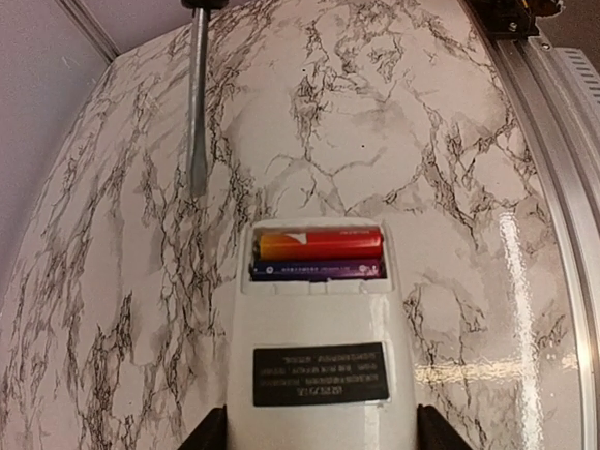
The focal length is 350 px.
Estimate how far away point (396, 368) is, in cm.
9.2
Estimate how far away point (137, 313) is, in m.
0.301
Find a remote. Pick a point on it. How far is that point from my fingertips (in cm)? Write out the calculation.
Where the fingertips would meet: pixel (324, 426), depth ≈ 9.3 cm
Remote: pixel (320, 341), depth ≈ 9.7 cm
Forward = object depth − fingertip depth = 9.7 − 9.3 = 0.4 cm
Right of the fingertips ≈ -0.1 cm
Down from the fingertips ≈ -2.6 cm
Distance = √(forward² + right² + down²) = √(0.4² + (-0.1)² + (-2.6)²) = 2.6 cm
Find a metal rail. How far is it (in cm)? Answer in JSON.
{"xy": [578, 196], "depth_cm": 23.1}
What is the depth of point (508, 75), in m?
0.302
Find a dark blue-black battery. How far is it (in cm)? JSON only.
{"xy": [317, 269], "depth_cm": 11.7}
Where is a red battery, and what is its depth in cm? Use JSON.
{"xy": [317, 244], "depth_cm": 12.1}
